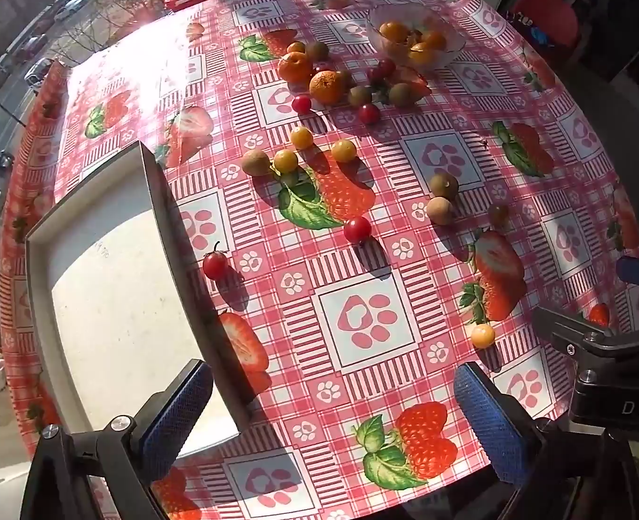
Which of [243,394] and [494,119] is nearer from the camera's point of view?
[243,394]

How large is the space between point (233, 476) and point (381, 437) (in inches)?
5.51

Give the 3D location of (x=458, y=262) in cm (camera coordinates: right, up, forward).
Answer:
(12.4, -0.1, 24.0)

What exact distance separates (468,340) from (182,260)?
26.5cm

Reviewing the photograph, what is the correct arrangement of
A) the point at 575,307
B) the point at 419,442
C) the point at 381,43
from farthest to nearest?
the point at 381,43 > the point at 575,307 > the point at 419,442

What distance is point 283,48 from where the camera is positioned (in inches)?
12.17

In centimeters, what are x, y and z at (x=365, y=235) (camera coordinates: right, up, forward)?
(3.8, 2.0, 23.4)

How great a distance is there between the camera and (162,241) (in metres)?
0.210

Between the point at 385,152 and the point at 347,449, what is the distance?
273mm

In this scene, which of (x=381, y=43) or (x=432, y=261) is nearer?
(x=432, y=261)

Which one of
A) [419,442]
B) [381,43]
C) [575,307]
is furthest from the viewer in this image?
[381,43]

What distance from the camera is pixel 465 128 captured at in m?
0.273

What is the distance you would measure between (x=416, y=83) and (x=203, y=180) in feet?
0.871

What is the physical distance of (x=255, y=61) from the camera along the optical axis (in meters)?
0.304

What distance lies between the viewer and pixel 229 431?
0.197 metres

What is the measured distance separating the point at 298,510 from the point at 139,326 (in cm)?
22.2

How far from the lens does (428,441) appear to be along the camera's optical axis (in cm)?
20.3

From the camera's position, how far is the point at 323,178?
26.0cm

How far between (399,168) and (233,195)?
0.158 m

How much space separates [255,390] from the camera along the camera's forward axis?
0.720ft

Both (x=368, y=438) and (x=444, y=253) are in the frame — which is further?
(x=444, y=253)

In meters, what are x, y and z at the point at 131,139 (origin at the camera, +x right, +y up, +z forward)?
(-0.234, 0.154, 0.285)

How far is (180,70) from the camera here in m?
0.308
